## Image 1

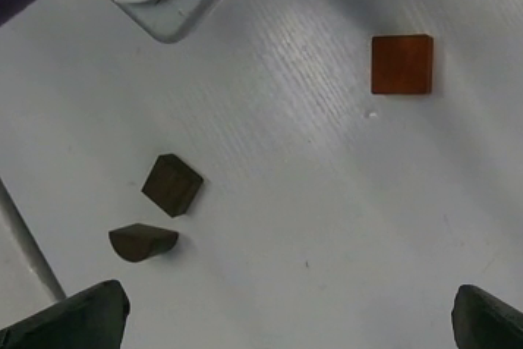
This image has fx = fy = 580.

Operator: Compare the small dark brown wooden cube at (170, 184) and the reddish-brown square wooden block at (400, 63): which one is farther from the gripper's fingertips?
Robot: The small dark brown wooden cube
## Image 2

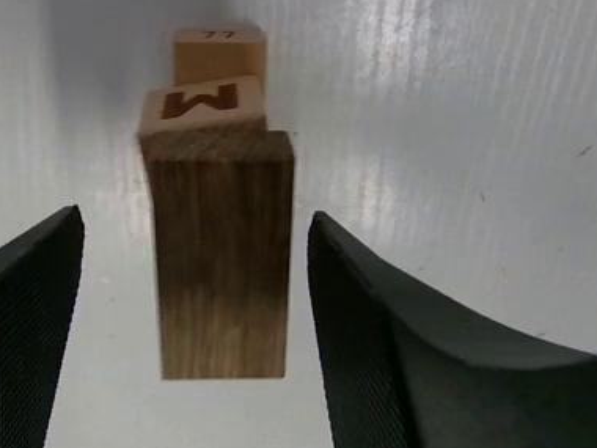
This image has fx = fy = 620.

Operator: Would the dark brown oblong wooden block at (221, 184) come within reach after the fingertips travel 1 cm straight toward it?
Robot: No
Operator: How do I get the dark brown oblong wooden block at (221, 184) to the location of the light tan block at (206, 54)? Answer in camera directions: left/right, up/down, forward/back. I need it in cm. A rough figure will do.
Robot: 0 cm to the left, 3 cm up, 4 cm forward
